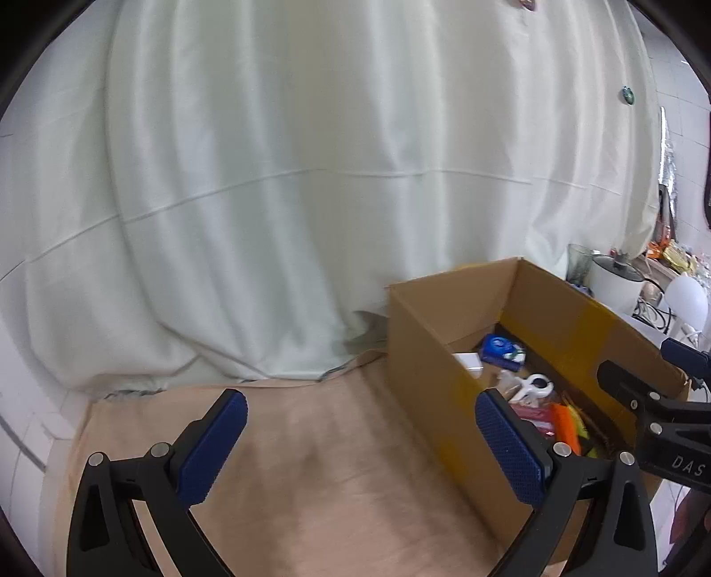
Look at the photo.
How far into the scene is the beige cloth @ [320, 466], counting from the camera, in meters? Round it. Around 0.29 m.
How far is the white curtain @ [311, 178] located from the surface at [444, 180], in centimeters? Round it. Around 18 cm.
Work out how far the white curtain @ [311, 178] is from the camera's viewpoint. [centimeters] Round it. Around 31 cm.
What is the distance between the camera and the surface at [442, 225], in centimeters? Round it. Around 37 cm.
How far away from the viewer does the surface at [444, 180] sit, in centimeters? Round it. Around 34 cm.
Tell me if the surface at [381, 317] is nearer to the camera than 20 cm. No.
